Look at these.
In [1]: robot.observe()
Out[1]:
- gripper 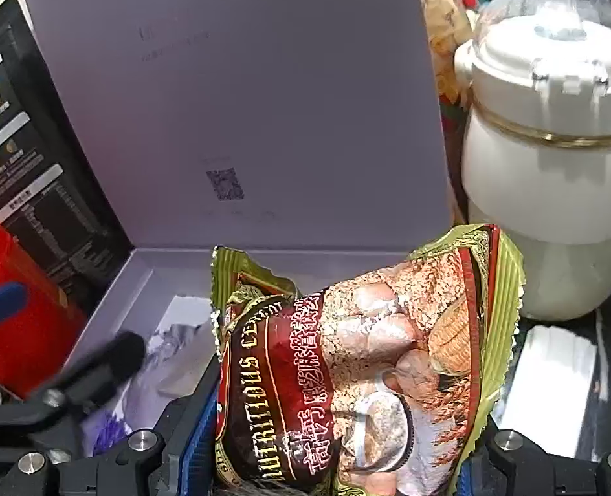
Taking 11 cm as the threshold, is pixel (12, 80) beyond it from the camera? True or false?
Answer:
True.
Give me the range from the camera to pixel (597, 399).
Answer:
The camera depth at pixel (597, 399) is 15.4 cm.
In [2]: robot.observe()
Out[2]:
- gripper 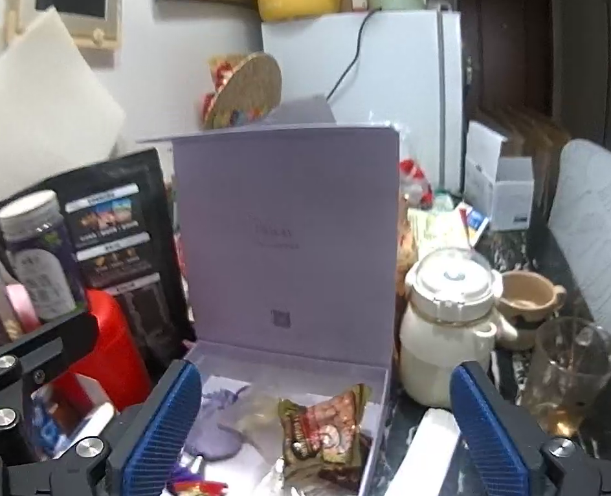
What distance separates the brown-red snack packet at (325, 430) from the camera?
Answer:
The brown-red snack packet at (325, 430) appears at a camera distance of 30.1 cm.
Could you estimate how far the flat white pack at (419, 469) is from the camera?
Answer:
The flat white pack at (419, 469) has a depth from the camera of 30.4 cm.
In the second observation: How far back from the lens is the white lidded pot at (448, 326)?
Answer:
Measured from the camera, the white lidded pot at (448, 326) is 33.3 cm away.
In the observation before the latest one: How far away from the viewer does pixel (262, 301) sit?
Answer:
Pixel (262, 301) sits 10.0 cm from the camera.
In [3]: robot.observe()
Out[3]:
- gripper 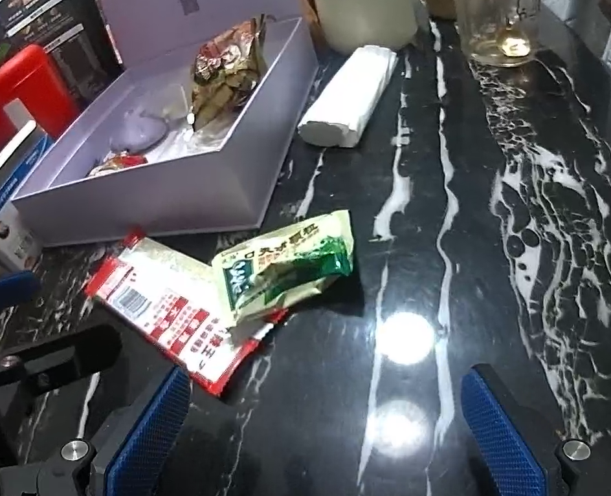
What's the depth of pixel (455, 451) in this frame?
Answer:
From the viewpoint of this photo, pixel (455, 451) is 12.8 cm away.
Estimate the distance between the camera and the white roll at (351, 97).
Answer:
The camera sees the white roll at (351, 97) at a depth of 27.4 cm.
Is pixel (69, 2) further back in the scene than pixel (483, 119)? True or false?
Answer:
True.
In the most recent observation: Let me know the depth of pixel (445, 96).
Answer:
Pixel (445, 96) is at a depth of 28.1 cm.
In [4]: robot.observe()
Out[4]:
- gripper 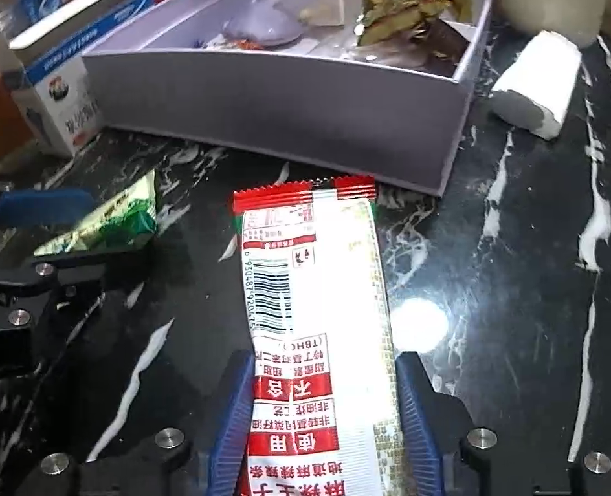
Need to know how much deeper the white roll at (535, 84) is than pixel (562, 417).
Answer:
Compared with pixel (562, 417), the white roll at (535, 84) is farther from the lens by 8.3 cm.
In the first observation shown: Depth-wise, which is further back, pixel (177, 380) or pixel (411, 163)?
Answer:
In terms of distance to the camera, between pixel (177, 380) and pixel (411, 163) the larger belongs to pixel (177, 380).
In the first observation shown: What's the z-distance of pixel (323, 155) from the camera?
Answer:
The estimated depth of pixel (323, 155) from the camera is 17.3 cm.
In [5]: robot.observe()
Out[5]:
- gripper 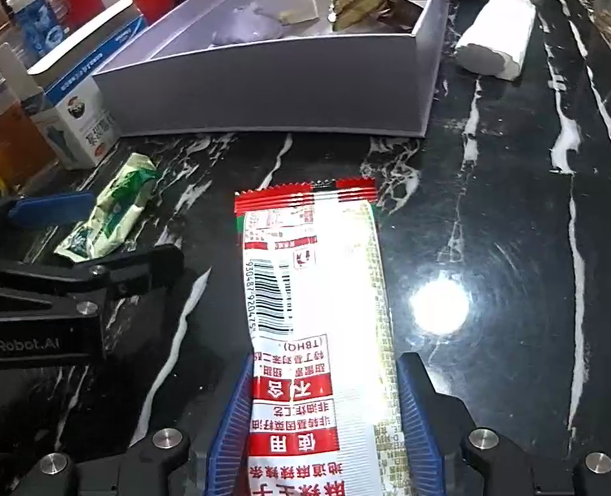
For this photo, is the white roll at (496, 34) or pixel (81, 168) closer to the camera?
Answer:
Looking at the white roll at (496, 34) and pixel (81, 168), the camera sits closer to the white roll at (496, 34).
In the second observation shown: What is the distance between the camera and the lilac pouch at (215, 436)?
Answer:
Relative to the camera, the lilac pouch at (215, 436) sits at a depth of 35.3 cm.
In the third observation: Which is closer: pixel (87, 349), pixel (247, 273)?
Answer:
For pixel (87, 349) versus pixel (247, 273), closer to the camera is pixel (87, 349).
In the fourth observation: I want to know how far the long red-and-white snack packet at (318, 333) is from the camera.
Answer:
The long red-and-white snack packet at (318, 333) has a depth from the camera of 12.5 cm.
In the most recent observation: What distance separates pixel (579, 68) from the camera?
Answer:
The camera depth at pixel (579, 68) is 21.2 cm.
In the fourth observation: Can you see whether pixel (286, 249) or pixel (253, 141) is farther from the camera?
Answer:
Depth comparison of pixel (286, 249) and pixel (253, 141): the farther is pixel (253, 141).
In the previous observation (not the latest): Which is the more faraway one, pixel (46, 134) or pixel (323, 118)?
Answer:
For pixel (46, 134) versus pixel (323, 118), the deeper object is pixel (46, 134).
